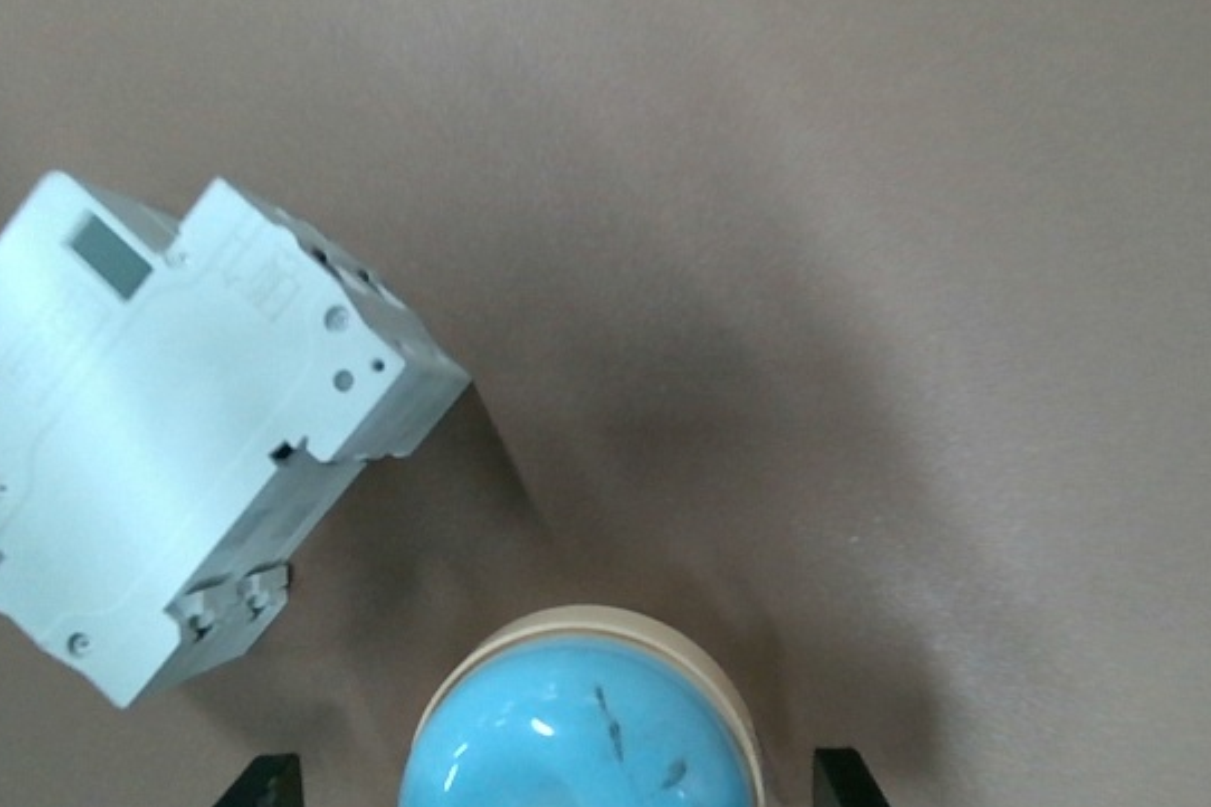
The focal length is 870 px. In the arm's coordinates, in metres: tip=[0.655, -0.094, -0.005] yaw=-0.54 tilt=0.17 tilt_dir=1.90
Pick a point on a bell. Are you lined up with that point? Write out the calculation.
Bell: pixel (577, 805)
Spot straight below the gripper: (558, 765)
Offset right in the picture ~ 0.010 m
Offset up in the picture ~ 0.010 m, after correcting for the viewing angle (in raw pixels, the point is below the landing spot)
Picture right, in the arm's axes = (cos(yaw), sin(yaw)) = (cos(-0.54), sin(-0.54)) = (0.858, -0.514)
Picture up, in the arm's axes = (-sin(yaw), cos(yaw)) = (0.514, 0.858)
Move = offset right * picture right + offset up * picture up = 0.010 * (0.858, -0.514) + 0.010 * (0.514, 0.858) = (0.014, 0.003) m
Target = tip + move = (0.655, -0.094) + (0.014, 0.003) = (0.669, -0.091) m
Distance to move = sqrt(0.014**2 + 0.003**2) = 0.014 m
Lined up (within 0.02 m)? 0.014 < 0.02, so yes
